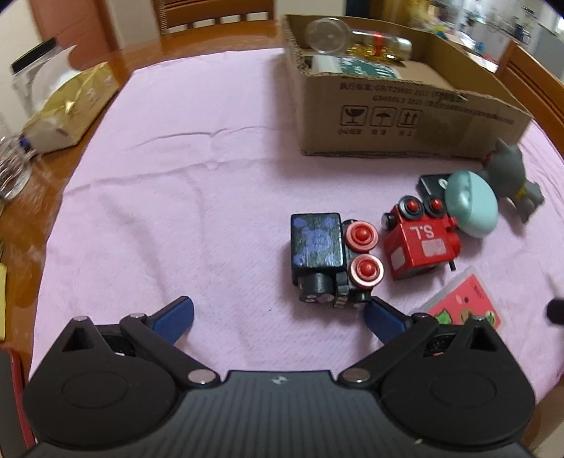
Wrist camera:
So how far away from us is pixel (x=356, y=323) in this picture? Answer: 0.145 m
Can you tell me whether pixel (x=418, y=349) or pixel (x=251, y=35) is closer to the camera? Answer: Pixel (x=418, y=349)
How far is pixel (x=443, y=72) from me, looking through this camera? Answer: 0.288 m
Determine whether pixel (x=375, y=164) is positioned at a distance of less than 0.5 m from the camera. Yes or no? Answer: Yes
